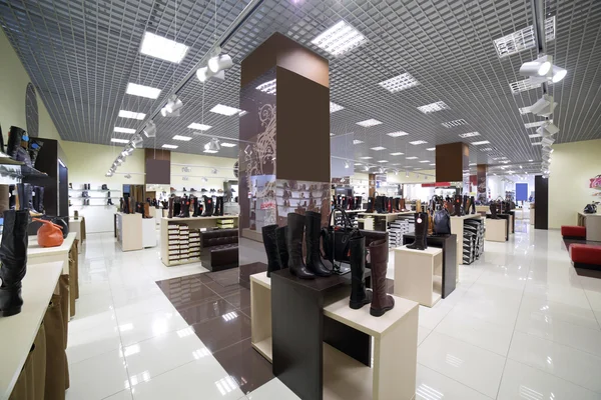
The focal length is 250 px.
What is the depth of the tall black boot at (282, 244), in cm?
227.9
